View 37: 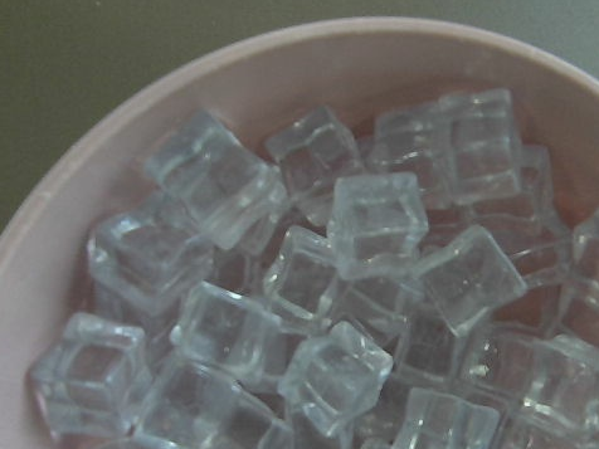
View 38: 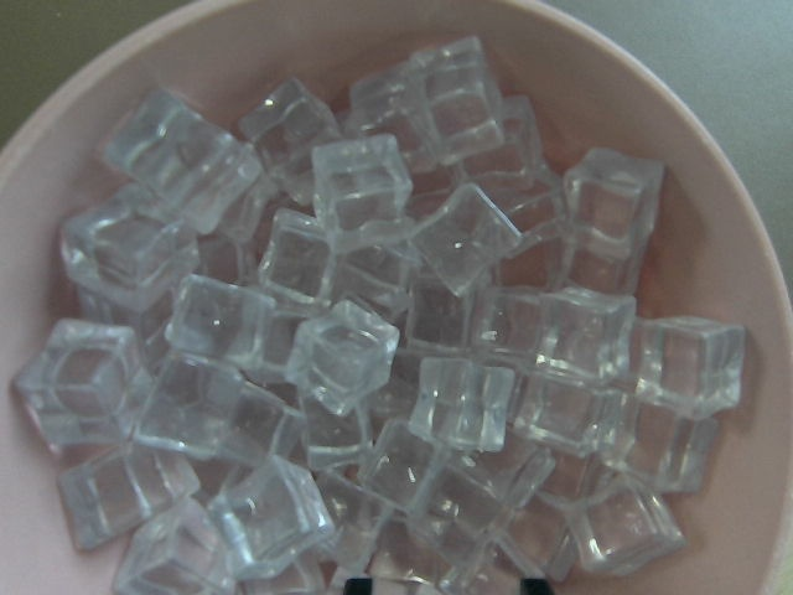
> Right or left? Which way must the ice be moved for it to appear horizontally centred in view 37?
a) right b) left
a) right
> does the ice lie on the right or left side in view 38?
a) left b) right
a) left
